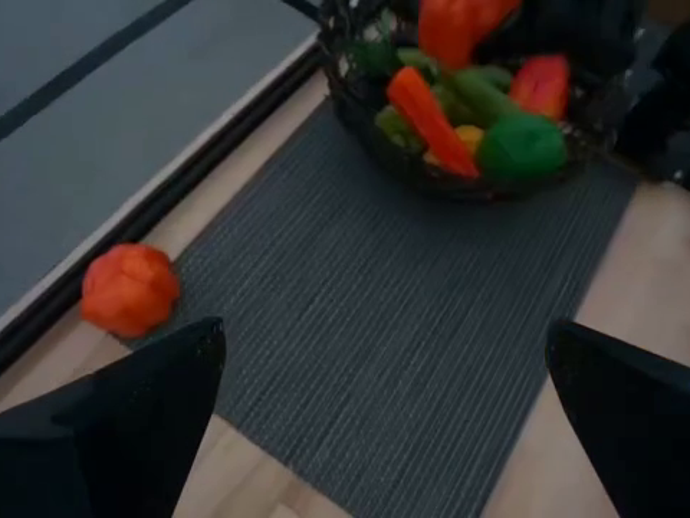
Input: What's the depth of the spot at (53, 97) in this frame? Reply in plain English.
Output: The depth of the spot at (53, 97) is 145.0 cm.
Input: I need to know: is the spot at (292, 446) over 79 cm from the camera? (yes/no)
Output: No
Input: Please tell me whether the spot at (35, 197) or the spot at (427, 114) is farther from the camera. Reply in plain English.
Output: In terms of distance to the camera, between the spot at (35, 197) and the spot at (427, 114) the larger belongs to the spot at (35, 197).
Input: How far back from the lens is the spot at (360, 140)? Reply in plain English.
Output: In camera coordinates, the spot at (360, 140) has a depth of 47.9 cm.
